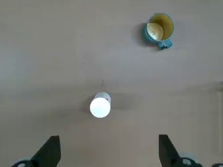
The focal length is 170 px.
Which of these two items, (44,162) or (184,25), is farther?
(184,25)

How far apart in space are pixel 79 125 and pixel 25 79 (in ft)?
0.81

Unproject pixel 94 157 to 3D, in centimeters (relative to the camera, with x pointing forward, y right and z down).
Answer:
(60.5, -5.9, 26.2)

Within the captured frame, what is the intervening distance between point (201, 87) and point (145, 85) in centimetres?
19.7

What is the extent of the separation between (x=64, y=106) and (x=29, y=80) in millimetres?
148

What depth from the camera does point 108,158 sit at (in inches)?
23.77

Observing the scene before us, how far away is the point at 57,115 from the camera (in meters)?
0.59

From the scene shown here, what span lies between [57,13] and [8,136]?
456mm

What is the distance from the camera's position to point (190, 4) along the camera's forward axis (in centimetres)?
54.7

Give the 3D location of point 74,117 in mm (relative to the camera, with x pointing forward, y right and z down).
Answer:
(593, -127, 118)

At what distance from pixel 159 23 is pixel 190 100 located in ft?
0.95

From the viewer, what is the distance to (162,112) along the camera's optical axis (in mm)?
584

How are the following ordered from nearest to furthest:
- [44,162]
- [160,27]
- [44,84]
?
1. [44,162]
2. [160,27]
3. [44,84]

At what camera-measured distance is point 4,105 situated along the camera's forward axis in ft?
1.95

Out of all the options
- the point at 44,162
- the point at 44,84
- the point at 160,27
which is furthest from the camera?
the point at 44,84

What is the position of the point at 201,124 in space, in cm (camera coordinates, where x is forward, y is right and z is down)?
(58.5, 32.1, 14.8)

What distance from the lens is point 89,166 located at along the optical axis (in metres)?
0.61

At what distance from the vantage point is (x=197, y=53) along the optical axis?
1.845 ft

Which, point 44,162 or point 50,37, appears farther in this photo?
point 50,37

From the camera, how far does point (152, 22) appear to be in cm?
53.9

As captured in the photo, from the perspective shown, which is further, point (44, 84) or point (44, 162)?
point (44, 84)

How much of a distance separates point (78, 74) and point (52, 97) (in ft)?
0.40

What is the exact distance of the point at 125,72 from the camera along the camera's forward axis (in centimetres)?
57.5
